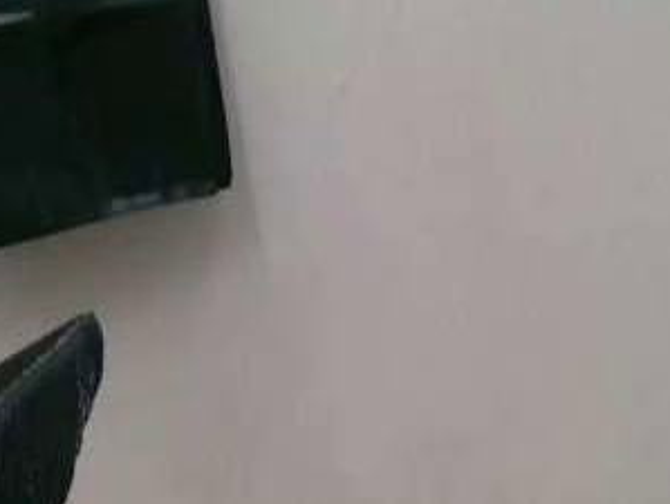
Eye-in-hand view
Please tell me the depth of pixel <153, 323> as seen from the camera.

roughly 628 millimeters

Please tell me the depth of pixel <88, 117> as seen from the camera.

roughly 533 millimeters

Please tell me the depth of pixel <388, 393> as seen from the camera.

roughly 630 millimeters

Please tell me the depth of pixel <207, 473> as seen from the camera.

roughly 662 millimeters

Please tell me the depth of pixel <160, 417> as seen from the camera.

roughly 651 millimeters

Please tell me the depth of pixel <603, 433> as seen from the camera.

roughly 627 millimeters

